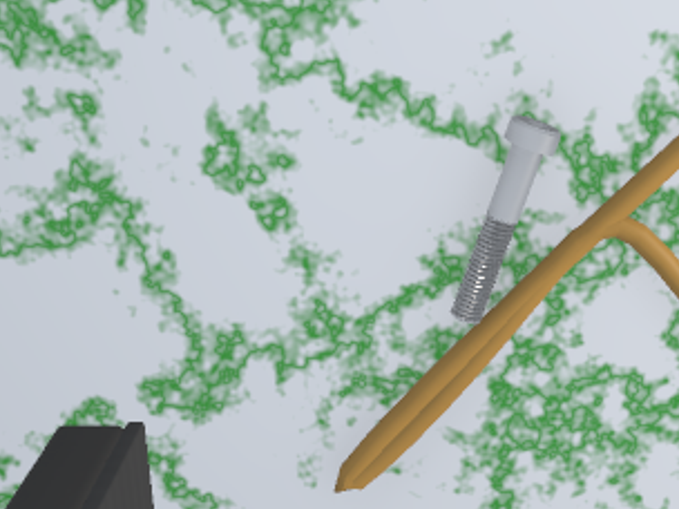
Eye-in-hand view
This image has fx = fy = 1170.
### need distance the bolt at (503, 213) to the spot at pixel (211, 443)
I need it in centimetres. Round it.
10

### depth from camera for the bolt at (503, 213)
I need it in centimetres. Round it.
27

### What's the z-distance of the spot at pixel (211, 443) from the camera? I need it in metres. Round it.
0.30

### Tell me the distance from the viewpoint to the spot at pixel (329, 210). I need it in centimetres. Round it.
28

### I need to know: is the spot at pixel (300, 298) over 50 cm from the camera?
No

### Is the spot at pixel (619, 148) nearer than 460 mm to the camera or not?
Yes

